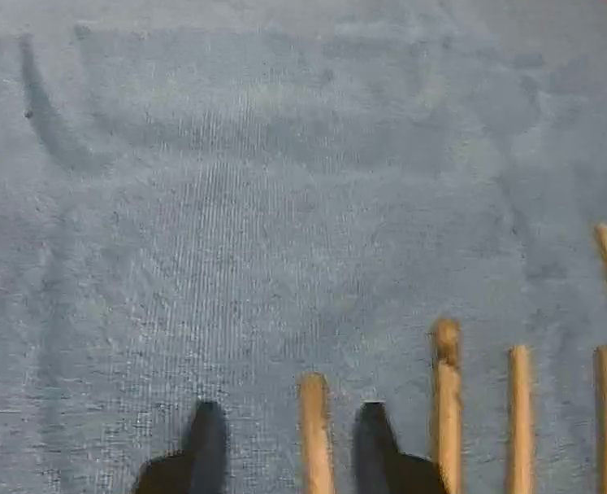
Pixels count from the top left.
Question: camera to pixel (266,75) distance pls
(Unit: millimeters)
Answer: 213 mm.

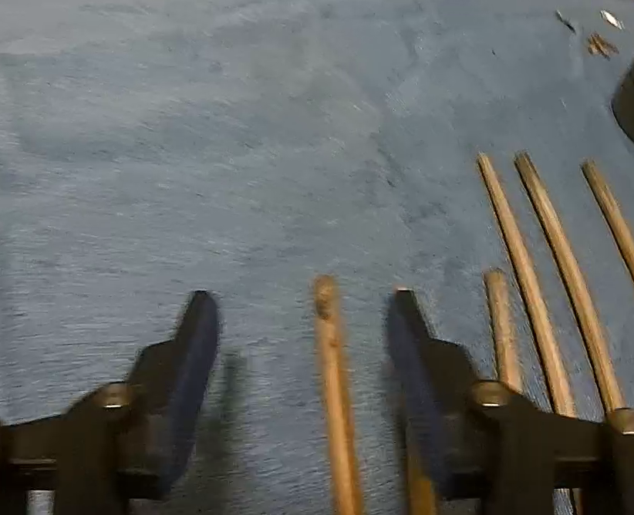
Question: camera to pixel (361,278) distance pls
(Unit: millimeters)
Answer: 171 mm.

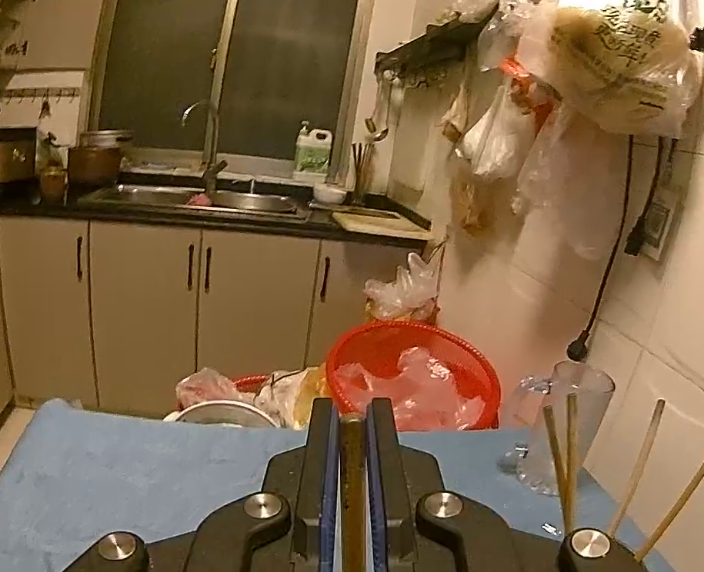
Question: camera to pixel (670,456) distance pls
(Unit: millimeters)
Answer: 514 mm.

